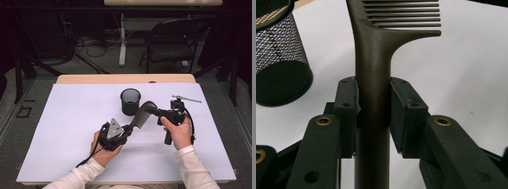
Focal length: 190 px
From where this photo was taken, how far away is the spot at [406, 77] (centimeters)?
~24.8 centimeters.
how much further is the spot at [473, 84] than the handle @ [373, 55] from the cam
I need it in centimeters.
~15.7 centimeters.
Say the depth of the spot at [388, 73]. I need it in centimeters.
~8.9 centimeters.
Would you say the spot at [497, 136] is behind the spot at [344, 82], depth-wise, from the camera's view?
Yes.
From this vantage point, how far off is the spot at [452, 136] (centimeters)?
~6.4 centimeters.
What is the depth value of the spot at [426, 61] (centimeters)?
~27.2 centimeters.
